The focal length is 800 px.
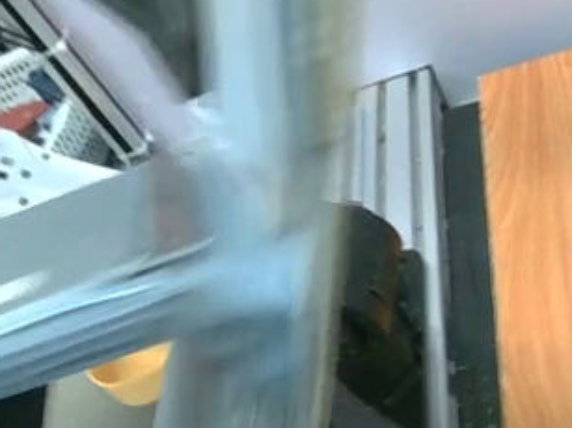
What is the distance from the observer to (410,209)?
645mm

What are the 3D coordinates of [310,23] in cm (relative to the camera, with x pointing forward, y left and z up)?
(7.9, -0.2, 1.8)

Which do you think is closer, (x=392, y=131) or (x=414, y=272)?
(x=414, y=272)

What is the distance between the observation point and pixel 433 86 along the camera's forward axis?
2.407 ft

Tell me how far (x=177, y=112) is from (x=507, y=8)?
1.035 ft

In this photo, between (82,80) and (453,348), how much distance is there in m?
0.425

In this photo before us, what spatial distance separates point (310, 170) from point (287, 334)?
0.018m

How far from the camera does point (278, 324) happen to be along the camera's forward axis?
88mm

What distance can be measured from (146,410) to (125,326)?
0.557 meters

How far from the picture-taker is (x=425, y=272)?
600mm

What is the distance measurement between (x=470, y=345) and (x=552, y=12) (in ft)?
0.986

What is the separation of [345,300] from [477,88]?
382mm

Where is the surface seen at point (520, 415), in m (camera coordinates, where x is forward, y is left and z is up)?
(0.495, -0.139, -0.122)

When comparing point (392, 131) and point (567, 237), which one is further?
point (392, 131)

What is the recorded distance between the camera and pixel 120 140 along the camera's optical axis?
803 mm

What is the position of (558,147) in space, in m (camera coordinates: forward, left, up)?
(0.617, -0.196, 0.048)

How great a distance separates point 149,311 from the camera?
0.300 ft

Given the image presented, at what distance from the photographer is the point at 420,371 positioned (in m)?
0.532

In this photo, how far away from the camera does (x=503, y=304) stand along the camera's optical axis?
0.552 m

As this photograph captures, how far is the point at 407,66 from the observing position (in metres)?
0.743
